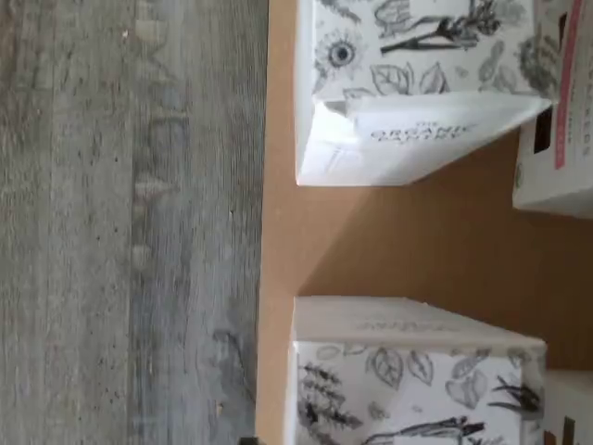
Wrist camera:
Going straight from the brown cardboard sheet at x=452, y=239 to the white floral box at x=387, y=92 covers 20.0 centimetres.
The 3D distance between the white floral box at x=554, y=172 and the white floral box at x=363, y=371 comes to 18.4 centimetres.
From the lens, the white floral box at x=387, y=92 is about 14.0 centimetres away.
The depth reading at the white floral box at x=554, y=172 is 27.3 centimetres.
